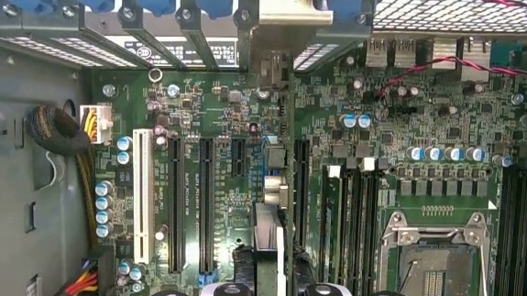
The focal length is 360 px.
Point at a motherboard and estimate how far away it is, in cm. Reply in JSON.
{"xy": [398, 161], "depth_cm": 24.1}
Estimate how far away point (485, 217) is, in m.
0.246
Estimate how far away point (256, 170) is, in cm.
23.9
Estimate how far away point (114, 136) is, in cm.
23.4
